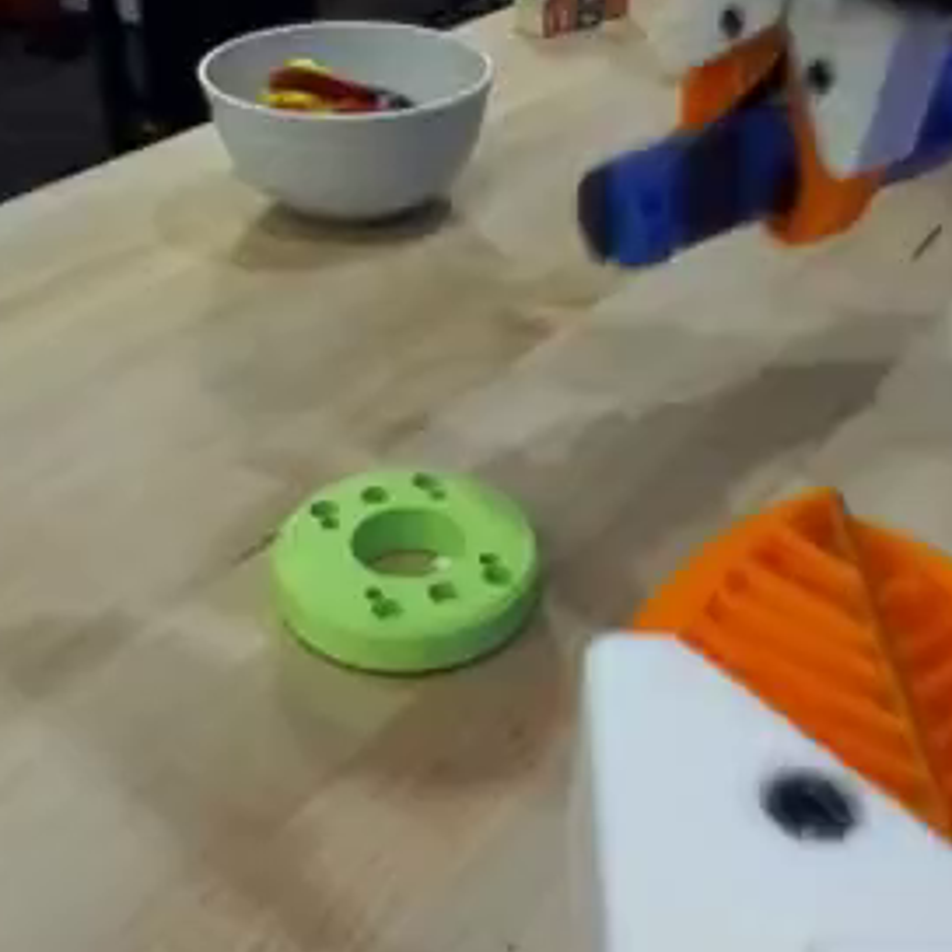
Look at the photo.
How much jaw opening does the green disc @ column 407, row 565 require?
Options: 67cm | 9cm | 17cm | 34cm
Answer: 9cm
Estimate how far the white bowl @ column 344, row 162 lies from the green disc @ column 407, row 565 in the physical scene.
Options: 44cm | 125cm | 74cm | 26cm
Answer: 26cm
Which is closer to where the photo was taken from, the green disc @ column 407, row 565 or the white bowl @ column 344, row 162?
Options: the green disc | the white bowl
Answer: the green disc
